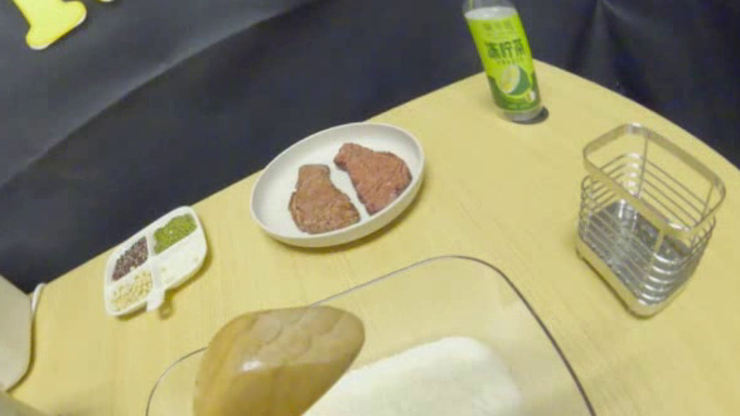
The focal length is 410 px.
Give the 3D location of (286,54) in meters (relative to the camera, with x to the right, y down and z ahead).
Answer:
(-0.117, -0.289, 0.617)

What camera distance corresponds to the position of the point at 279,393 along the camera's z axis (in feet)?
0.252

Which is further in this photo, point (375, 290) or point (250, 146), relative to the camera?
point (250, 146)

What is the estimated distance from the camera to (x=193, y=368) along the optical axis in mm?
314

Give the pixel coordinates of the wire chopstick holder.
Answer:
(644, 217)

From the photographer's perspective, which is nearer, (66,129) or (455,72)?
(66,129)

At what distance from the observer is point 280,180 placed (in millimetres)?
506

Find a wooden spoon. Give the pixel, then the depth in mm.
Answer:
(274, 376), 75 mm

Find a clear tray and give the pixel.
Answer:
(564, 376)

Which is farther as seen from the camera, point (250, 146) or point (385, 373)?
point (250, 146)

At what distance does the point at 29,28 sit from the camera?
1.343ft

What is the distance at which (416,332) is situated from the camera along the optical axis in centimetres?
29.9

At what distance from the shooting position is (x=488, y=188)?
415 millimetres

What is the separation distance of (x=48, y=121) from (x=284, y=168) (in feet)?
1.328

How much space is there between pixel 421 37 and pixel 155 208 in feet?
1.976

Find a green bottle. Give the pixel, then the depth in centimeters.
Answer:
[503,49], 40.3 centimeters

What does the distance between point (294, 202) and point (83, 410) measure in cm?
35.9

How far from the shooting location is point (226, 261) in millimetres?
434

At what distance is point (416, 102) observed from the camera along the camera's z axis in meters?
0.601

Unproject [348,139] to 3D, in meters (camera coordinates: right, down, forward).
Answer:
(-0.024, -0.101, 0.525)

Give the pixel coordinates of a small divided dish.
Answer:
(156, 261)

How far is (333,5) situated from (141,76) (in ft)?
1.121
